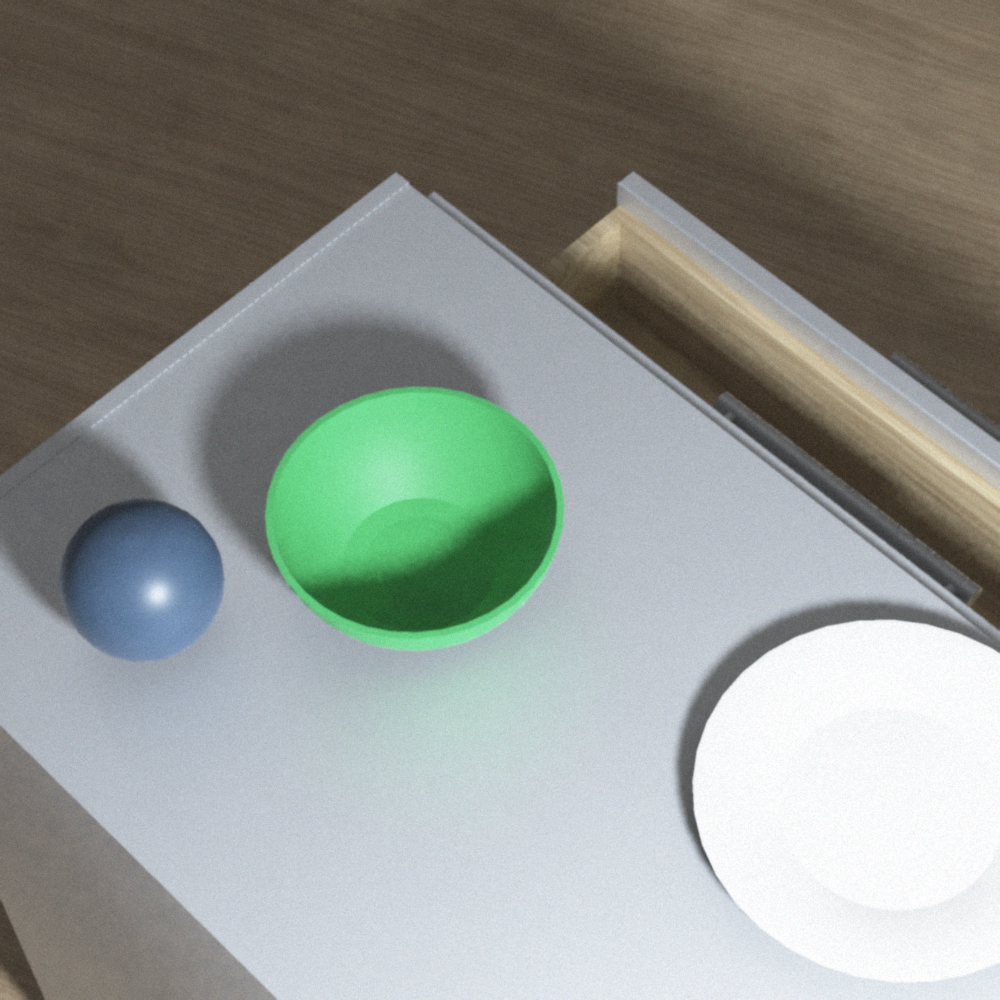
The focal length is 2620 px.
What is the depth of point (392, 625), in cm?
110.0
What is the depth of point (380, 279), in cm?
120.6
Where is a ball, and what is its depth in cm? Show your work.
Position in the image: (141, 580)
Edges: (84, 638), (200, 522)
Apparent size = √((200 − 84)² + (638 − 522)²) = 164 px
True size ≈ 6.6 cm
Distance from the camera = focal length × true size / apparent size = 2620 × 6.6 / 164 = 105.4 cm
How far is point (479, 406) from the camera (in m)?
1.110
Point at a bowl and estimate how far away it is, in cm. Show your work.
Position in the image: (415, 517)
Edges: (286, 452), (541, 580)
Apparent size = √((541 − 286)² + (580 − 452)²) = 285 px
True size ≈ 12.4 cm
Distance from the camera = focal length × true size / apparent size = 2620 × 12.4 / 285 = 114.0 cm
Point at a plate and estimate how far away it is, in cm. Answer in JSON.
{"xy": [862, 798], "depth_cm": 105.3}
